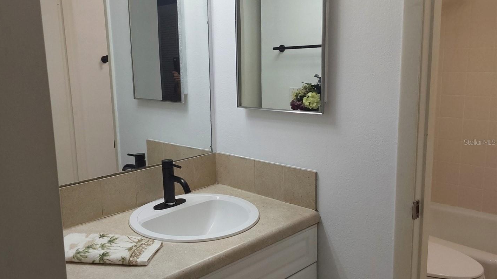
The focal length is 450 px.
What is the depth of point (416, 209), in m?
1.42
